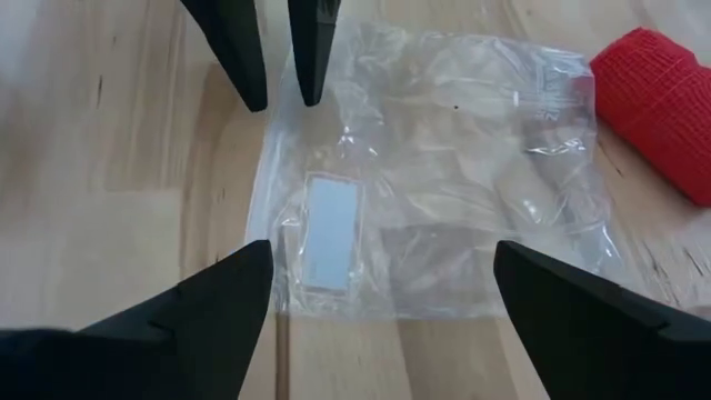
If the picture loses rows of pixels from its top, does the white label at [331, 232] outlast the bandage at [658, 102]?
yes
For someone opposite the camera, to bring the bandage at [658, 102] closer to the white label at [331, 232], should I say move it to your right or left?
right
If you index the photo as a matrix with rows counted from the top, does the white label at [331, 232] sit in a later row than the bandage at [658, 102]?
yes
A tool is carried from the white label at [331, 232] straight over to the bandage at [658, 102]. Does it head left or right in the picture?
right
